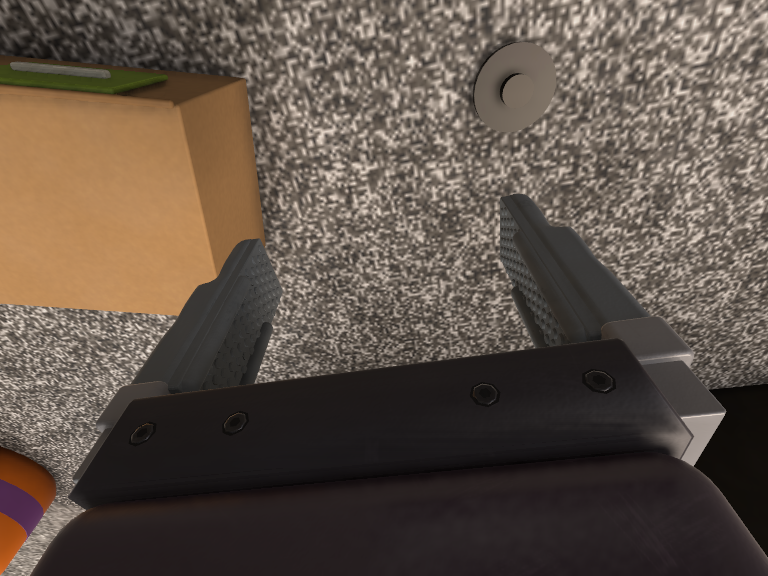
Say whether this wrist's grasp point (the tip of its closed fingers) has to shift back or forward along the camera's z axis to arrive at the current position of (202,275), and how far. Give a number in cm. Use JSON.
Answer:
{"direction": "forward", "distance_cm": 14.1}

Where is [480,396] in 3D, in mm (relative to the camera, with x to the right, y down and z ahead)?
(16, 18, 60)

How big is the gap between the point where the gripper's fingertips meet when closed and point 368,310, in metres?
0.331

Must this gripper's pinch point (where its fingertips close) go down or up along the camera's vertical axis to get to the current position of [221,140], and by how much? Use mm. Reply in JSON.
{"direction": "up", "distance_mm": 97}

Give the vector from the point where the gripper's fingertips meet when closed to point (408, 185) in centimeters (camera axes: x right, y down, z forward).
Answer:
(2.6, -8.9, 22.9)

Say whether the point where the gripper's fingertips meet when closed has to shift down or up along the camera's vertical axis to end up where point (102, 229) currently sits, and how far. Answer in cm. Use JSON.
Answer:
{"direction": "up", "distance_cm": 2.6}

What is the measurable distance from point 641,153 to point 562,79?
11.4 cm

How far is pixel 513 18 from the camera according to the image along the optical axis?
0.299 metres

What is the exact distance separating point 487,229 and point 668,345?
0.353 metres

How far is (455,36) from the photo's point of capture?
1.007ft

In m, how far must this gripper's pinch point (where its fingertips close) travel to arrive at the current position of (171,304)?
0.240

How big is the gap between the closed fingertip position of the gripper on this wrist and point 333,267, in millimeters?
295

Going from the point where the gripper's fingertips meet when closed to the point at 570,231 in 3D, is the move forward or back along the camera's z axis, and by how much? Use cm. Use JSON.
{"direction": "back", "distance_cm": 4.2}

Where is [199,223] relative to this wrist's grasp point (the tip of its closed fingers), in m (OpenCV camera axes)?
(-0.132, -0.030, 0.114)

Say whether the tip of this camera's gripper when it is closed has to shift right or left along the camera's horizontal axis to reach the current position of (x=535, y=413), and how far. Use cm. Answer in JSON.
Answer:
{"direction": "right", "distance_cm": 2.4}

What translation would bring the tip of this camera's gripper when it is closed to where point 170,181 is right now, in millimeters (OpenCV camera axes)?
(-143, -55, 96)

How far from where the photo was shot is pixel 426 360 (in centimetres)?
53.4

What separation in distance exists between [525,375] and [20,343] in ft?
2.333

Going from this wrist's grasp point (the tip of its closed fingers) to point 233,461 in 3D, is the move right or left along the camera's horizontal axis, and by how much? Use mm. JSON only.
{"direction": "left", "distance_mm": 23}

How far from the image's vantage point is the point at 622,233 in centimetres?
41.1
